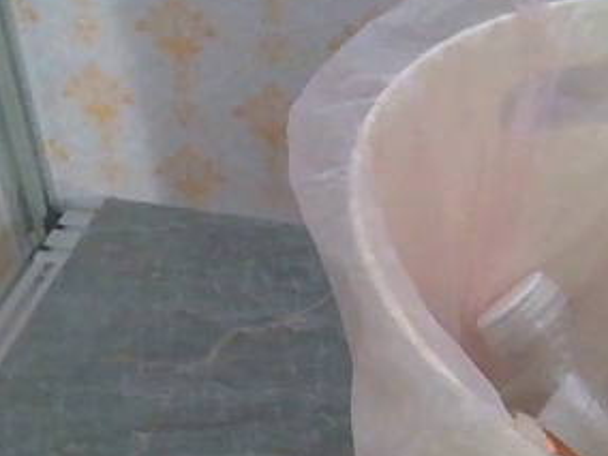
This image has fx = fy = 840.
**How far back from the lens is pixel (416,358)?
(A) 7.4 inches (B) 13.8 inches**
A

**Would you say pixel (204,174) or pixel (365,90) is farther from the camera?
(A) pixel (365,90) (B) pixel (204,174)**
B

**From where this photo was taken, how far away is pixel (3,418)?
(A) 31.7 inches (B) 21.4 inches**
B

**I want to know how far pixel (58,93) is from the camera.
(A) 13.5 inches (B) 26.9 inches**
B

**In this picture, how far from the camera is pixel (242,103)?
(A) 25.6 inches (B) 11.7 inches**
A

